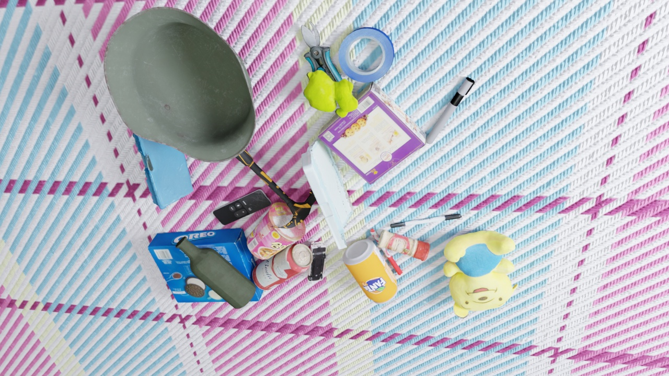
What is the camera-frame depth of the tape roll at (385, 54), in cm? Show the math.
Edges: (338, 54), (394, 54)
True size across the view ≈ 9.6 cm
Apparent size = 394 − 338 = 56 px
Focal length ≈ 480 px
Distance from the camera = focal length × true size / apparent size = 480 × 9.6 / 56 = 82.3 cm
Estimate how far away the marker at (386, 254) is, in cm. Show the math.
Edges: (370, 229), (401, 274)
True size across the view ≈ 12.5 cm
Apparent size = √((401 − 370)² + (274 − 229)²) = 55 px
Distance from the camera = focal length × true size / apparent size = 480 × 12.5 / 55 = 109.1 cm
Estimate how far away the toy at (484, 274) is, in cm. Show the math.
Edges: (480, 230), (479, 310)
True size across the view ≈ 17.0 cm
Apparent size = √((480 − 479)² + (310 − 230)²) = 80 px
Distance from the camera = focal length × true size / apparent size = 480 × 17.0 / 80 = 102.0 cm
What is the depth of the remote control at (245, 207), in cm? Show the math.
Edges: (217, 218), (267, 196)
True size across the view ≈ 12.3 cm
Apparent size = √((267 − 217)² + (218 − 196)²) = 55 px
Distance from the camera = focal length × true size / apparent size = 480 × 12.3 / 55 = 107.3 cm
